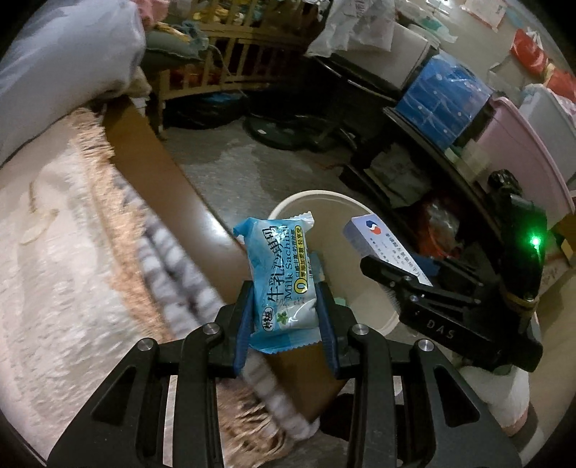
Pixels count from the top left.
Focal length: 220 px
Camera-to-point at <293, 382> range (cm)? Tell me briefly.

The point at <293, 382> is at a depth of 13.7 centimetres.

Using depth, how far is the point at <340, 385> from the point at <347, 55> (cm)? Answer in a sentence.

Going straight from the point at <340, 385> to the point at <347, 55> covers 123.9 centimetres.

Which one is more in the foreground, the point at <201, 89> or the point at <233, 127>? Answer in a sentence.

Depth-wise, of the point at <201, 89> and the point at <233, 127>, the nearer is the point at <201, 89>.

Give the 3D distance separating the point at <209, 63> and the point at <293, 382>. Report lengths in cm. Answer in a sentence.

As the crow flies, the point at <209, 63> to the point at <293, 382> is 107.4 centimetres.

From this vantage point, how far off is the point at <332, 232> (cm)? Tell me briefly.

The point at <332, 232> is at a depth of 47.2 centimetres.

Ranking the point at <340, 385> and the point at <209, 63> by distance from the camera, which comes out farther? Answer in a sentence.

Measured from the camera, the farther of the point at <340, 385> and the point at <209, 63> is the point at <209, 63>.

